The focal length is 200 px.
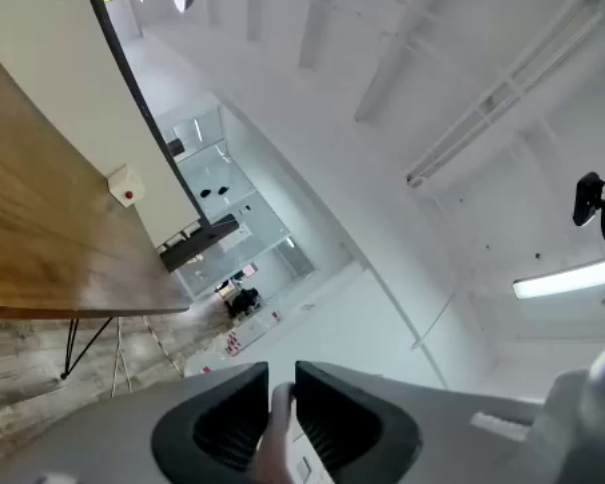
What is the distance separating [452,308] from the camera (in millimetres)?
2093

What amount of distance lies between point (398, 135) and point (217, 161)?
369.8 cm

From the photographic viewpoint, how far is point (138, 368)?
3.219 ft

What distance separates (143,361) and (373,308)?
2.101m

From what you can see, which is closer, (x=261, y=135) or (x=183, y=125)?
(x=261, y=135)

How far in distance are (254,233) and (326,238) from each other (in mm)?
1458

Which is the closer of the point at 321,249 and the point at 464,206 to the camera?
the point at 464,206

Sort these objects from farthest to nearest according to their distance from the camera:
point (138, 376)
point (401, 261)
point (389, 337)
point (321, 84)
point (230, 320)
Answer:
1. point (230, 320)
2. point (321, 84)
3. point (401, 261)
4. point (389, 337)
5. point (138, 376)

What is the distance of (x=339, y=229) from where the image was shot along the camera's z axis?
85.80 inches

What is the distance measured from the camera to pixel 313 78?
9.605 feet

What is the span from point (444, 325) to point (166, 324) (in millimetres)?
3179

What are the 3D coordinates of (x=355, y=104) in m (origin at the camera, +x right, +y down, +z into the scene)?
(0.815, -2.066, 2.752)

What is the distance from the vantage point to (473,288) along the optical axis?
7.203 ft

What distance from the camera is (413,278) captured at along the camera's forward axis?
2.094m

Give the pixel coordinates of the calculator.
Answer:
[298,481]

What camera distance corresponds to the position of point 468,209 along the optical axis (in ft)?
6.960

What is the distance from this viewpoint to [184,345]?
6.189ft

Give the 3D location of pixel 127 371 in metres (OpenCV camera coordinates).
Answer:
(-1.125, 0.808, 0.865)
